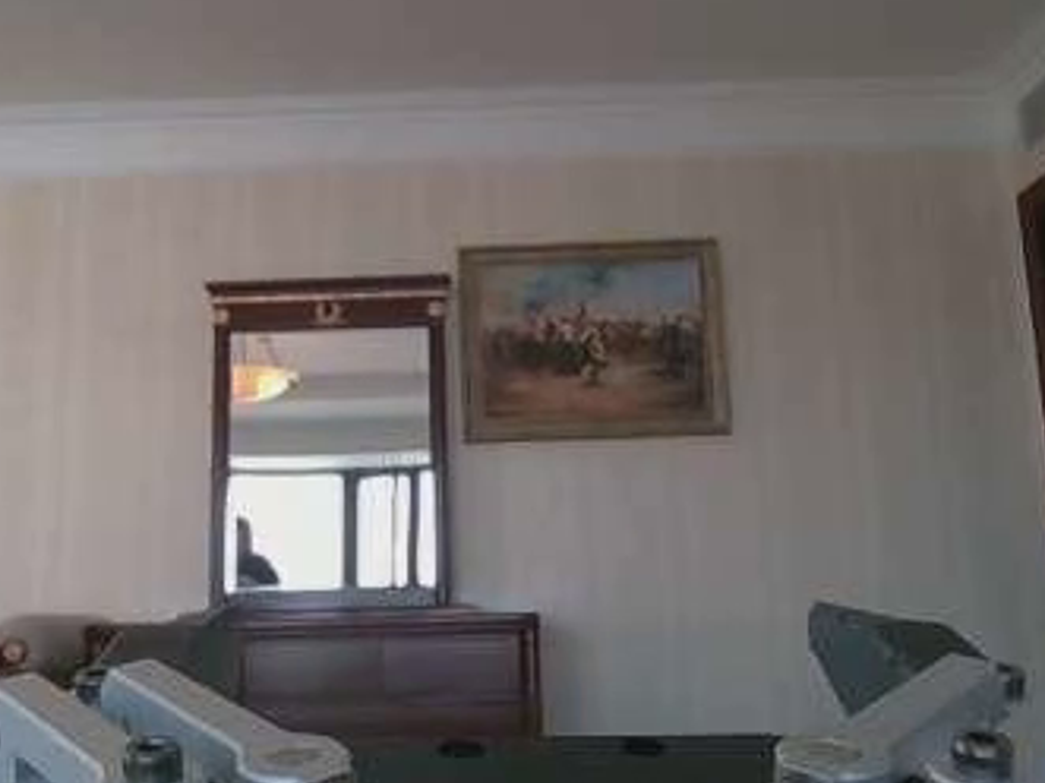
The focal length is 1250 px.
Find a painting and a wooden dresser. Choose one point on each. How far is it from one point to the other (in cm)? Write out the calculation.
Painting: pixel (591, 342), depth ≈ 384.4 cm
Wooden dresser: pixel (380, 674), depth ≈ 319.1 cm
Gap in the image plane ≈ 104.8 cm
Depth gap = 384.4 − 319.1 = 65.3 cm
Distance = √(gap in the image plane² + depth gap²) = √(104.8² + 65.3²) = 123.5 cm
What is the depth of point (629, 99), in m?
4.002
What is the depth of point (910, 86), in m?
3.995
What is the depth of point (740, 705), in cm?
362.1
